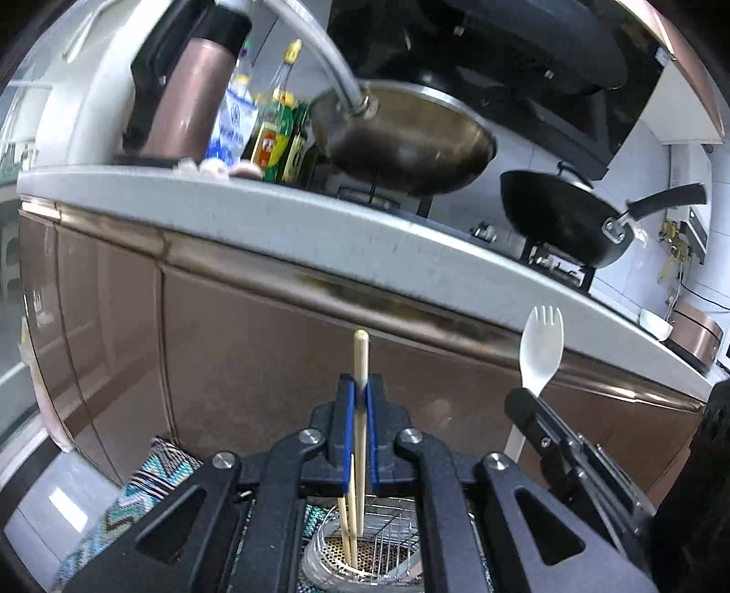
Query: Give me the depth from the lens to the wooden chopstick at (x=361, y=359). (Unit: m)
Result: About 0.117 metres
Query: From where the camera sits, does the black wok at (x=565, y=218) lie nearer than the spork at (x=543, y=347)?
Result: No
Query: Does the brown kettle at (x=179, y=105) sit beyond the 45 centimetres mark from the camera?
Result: No
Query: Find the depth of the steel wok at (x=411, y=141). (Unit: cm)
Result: About 32.9 centimetres
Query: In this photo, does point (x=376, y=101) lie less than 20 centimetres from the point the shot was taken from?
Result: No
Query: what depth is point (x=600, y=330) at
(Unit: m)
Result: About 0.183 metres
